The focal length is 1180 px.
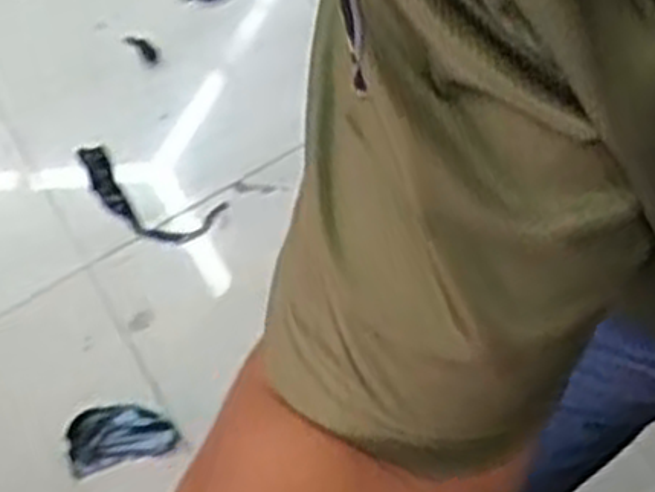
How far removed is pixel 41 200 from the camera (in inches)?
87.69

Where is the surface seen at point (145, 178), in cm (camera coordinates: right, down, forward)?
(-31.8, -11.9, 204.7)

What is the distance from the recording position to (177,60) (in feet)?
7.110

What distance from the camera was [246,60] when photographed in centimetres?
199.1

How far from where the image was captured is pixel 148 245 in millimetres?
1992

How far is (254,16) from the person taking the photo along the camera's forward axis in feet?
7.049

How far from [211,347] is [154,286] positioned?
0.141 m

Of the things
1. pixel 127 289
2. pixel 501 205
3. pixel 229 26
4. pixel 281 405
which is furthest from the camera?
pixel 229 26

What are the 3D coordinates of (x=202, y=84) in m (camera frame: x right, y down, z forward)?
(-0.227, -0.292, 2.121)

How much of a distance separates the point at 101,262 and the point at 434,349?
1734mm

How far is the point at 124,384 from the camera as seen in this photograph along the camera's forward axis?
1.966 m

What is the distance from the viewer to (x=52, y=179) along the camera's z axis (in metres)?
2.195

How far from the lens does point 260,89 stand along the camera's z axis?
78.65 inches

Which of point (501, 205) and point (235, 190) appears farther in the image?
point (235, 190)

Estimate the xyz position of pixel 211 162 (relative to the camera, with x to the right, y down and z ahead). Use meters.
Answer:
(-0.199, -0.143, 2.011)

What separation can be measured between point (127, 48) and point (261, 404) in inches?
76.57

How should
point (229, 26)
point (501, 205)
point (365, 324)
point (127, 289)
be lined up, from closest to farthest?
1. point (501, 205)
2. point (365, 324)
3. point (127, 289)
4. point (229, 26)

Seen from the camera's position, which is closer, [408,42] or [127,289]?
[408,42]

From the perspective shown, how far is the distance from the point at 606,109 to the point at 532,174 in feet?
0.100

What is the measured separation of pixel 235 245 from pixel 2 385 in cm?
45.2

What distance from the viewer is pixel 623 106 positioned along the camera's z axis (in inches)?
9.26

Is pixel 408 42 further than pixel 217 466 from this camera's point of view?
No

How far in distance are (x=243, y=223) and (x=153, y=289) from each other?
7.48 inches
